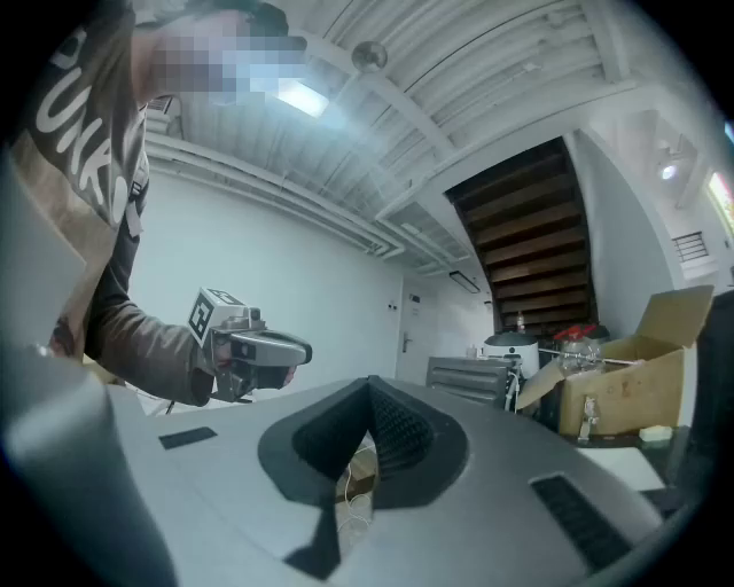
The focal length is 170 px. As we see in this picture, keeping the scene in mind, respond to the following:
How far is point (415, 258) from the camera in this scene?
3.278 metres

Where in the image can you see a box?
(642, 368)

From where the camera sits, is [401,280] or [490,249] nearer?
[490,249]

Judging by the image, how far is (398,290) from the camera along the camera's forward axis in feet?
9.596

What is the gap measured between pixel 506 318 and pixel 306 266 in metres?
2.885

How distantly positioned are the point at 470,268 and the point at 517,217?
203.3cm

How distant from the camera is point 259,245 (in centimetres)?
169.8

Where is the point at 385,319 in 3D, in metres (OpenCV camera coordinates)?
(0.275, 0.411, 2.650)

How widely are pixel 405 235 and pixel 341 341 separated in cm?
161.5

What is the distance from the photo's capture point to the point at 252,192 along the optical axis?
1631 millimetres

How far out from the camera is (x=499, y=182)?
1251 millimetres

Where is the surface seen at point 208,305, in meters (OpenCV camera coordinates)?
(-0.221, 0.018, 0.189)

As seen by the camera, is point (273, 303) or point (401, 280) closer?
point (273, 303)

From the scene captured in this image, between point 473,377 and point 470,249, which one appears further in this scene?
point 470,249

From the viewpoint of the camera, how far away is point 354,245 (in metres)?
2.508

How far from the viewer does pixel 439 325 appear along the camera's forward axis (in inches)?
139.97

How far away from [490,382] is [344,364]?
170.1 cm

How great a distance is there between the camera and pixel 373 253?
105.16 inches
